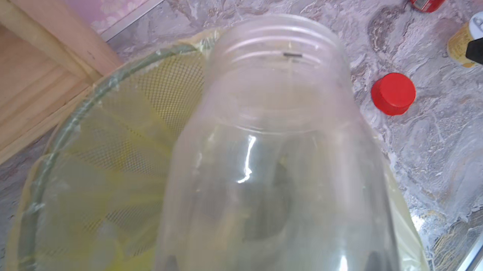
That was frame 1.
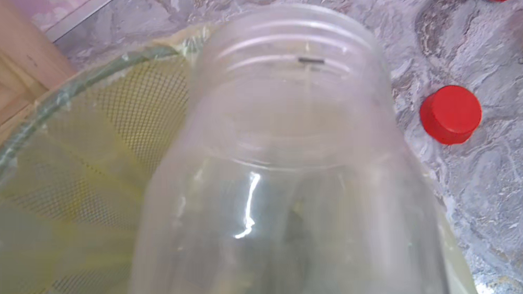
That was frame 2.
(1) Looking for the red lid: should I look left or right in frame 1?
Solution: Right
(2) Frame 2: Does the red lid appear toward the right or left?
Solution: Right
